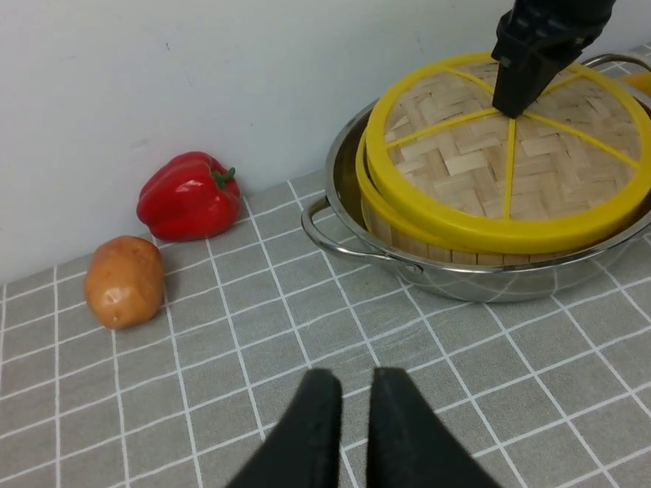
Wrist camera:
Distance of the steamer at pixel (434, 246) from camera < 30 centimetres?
no
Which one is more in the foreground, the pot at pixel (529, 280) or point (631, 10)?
the pot at pixel (529, 280)
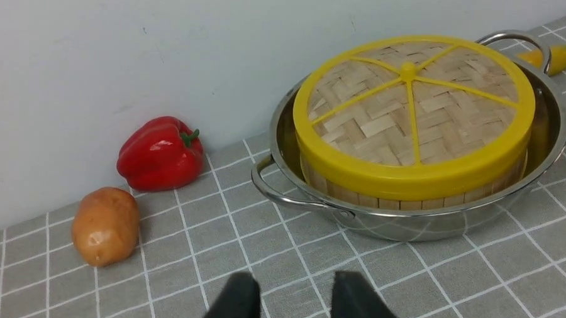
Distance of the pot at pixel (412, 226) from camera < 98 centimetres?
yes
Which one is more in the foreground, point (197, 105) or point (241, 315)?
point (241, 315)
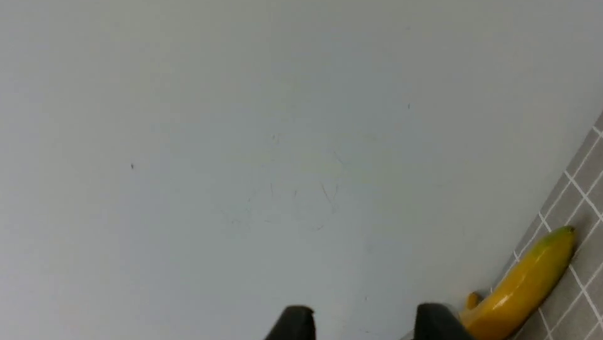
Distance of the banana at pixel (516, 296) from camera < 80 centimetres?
yes
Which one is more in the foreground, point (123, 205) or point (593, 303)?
point (593, 303)
